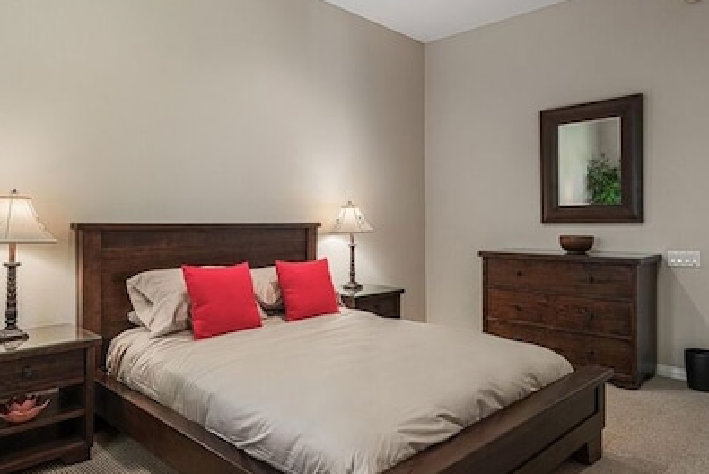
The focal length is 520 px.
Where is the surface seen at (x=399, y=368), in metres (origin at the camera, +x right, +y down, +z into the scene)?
(0.18, 0.54, 2.16)

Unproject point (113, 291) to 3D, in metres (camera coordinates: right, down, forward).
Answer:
(-1.37, 0.31, 2.96)

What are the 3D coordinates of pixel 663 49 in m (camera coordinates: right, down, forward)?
(2.29, -1.40, 3.77)

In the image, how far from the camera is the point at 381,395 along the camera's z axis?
1.86 m

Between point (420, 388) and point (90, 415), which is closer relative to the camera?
point (420, 388)

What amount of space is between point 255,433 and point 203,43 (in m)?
2.63

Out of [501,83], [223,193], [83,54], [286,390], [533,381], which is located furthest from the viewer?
[501,83]

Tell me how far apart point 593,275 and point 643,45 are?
180 centimetres

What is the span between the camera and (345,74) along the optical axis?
4.39 metres

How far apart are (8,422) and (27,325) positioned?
556 mm

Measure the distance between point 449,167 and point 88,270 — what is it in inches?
134

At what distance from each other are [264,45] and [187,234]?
1.55 metres

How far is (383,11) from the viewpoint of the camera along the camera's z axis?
4.45 meters

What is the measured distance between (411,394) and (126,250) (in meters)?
1.96

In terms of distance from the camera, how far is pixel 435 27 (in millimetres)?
4844

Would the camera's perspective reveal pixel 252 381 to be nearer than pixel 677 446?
Yes

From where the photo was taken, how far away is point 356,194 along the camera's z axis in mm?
4565

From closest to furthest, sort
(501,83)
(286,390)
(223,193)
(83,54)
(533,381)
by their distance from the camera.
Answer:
(286,390) < (533,381) < (83,54) < (223,193) < (501,83)

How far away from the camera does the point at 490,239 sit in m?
4.81

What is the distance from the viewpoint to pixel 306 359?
2273mm

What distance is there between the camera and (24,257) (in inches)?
108

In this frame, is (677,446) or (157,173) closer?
(677,446)

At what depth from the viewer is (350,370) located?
212 cm
